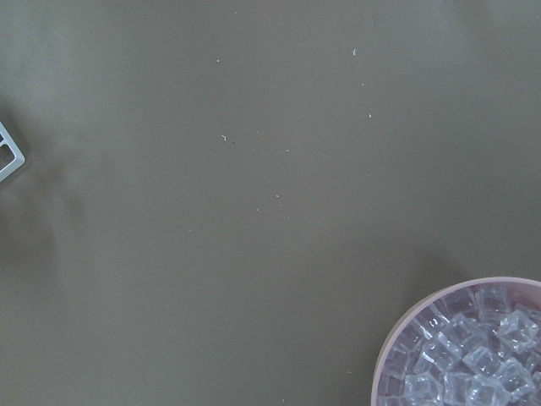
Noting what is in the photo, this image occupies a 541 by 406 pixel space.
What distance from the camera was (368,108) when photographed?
1.346ft

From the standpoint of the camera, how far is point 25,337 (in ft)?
1.36

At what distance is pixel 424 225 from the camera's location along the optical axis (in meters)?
0.39

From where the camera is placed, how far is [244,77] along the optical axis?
42.5cm

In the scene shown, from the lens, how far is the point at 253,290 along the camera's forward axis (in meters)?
0.40

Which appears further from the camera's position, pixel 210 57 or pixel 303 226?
pixel 210 57

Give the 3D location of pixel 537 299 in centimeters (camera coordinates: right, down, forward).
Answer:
(21.4, 7.5, 31.4)

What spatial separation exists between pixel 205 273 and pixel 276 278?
0.242 ft

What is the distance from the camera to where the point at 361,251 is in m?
0.40

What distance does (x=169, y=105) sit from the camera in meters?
0.43

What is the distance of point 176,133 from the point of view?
0.42 metres

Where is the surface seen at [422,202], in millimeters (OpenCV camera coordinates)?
(152, -3, 396)

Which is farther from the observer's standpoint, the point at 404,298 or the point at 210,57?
the point at 210,57

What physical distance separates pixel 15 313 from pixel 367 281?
0.37 metres

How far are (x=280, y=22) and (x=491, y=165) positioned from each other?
267 millimetres

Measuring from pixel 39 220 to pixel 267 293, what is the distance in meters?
0.26

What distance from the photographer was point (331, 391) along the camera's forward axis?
1.261ft

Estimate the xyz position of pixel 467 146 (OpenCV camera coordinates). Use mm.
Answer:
(199, -59, 398)

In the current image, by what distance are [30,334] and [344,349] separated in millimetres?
329

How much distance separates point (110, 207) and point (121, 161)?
0.170 feet
